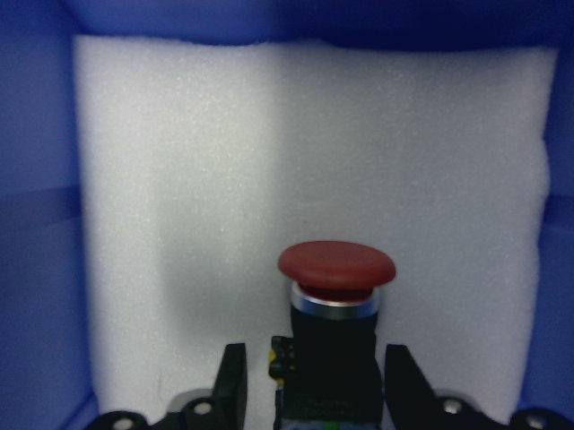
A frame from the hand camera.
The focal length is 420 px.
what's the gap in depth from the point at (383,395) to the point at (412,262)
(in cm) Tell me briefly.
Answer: Around 2.5 centimeters deeper.
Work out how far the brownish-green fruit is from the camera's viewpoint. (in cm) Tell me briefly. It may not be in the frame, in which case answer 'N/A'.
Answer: N/A
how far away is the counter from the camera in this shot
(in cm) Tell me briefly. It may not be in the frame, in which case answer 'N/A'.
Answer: N/A
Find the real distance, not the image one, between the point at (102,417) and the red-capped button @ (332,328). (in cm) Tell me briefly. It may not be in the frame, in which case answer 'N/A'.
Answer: 6.7 centimeters or so.
